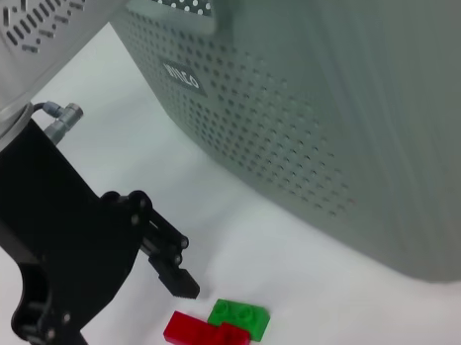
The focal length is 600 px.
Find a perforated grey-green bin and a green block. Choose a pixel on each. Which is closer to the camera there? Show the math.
Perforated grey-green bin: at (335, 70), depth ≈ 22.8 cm
Green block: at (247, 317), depth ≈ 33.2 cm
Depths: 22.8 < 33.2
Answer: perforated grey-green bin
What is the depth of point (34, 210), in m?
0.255
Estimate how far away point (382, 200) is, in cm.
26.8
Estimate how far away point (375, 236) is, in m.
0.299
